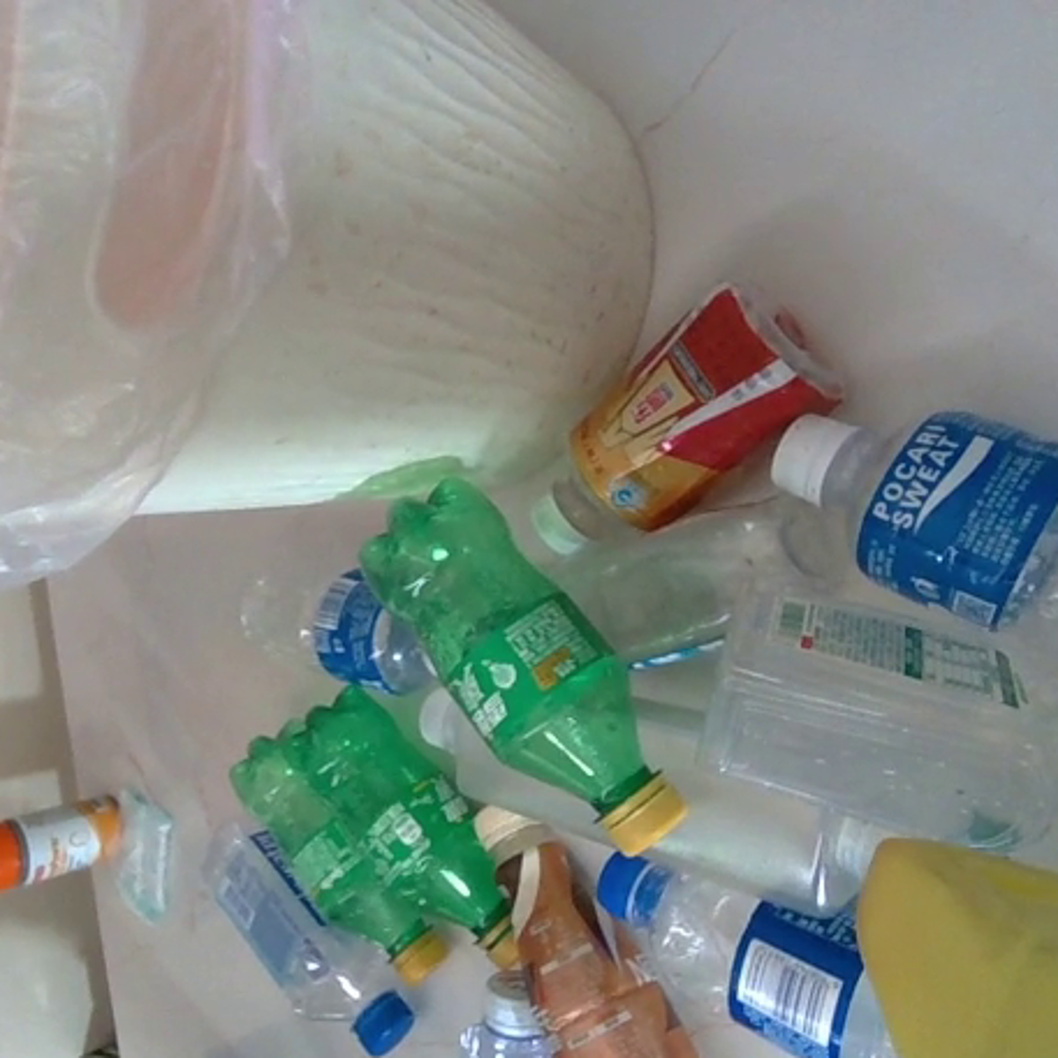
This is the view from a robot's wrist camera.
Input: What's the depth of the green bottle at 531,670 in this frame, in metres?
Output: It's about 0.332 metres away.
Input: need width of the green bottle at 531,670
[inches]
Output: Around 2.3 inches across.
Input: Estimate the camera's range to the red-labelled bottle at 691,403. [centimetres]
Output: Around 33.9 centimetres.
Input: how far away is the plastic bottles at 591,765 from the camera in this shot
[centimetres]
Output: The plastic bottles at 591,765 sits about 33.3 centimetres away.
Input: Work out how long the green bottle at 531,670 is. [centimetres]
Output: Around 16.2 centimetres, longest side.
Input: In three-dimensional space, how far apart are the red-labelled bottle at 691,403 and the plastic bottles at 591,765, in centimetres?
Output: approx 13.9 centimetres
